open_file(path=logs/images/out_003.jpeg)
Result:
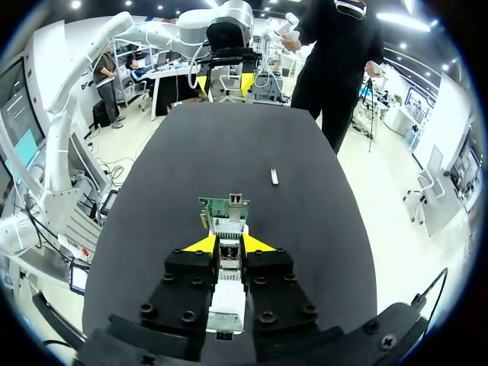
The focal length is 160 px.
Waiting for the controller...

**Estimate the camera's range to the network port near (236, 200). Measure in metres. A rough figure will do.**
0.2 m.

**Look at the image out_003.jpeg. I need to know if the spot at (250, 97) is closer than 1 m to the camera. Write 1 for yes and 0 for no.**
0

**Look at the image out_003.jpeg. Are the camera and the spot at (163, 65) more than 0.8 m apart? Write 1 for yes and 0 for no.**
1

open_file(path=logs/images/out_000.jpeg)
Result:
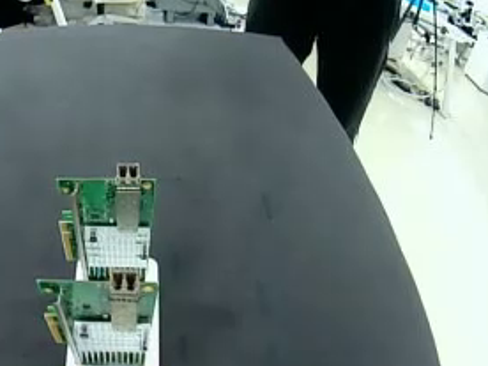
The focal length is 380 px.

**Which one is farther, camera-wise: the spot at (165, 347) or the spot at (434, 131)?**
The spot at (434, 131).

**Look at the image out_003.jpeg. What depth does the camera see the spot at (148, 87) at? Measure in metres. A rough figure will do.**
2.0 m.

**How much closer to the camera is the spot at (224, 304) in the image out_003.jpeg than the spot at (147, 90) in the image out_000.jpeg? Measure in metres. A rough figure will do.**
0.4 m.

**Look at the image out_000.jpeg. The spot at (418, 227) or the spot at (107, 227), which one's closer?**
The spot at (107, 227).

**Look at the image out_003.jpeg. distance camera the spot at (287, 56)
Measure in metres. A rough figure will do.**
3.7 m.

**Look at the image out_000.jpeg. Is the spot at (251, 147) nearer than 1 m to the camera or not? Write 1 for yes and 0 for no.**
1

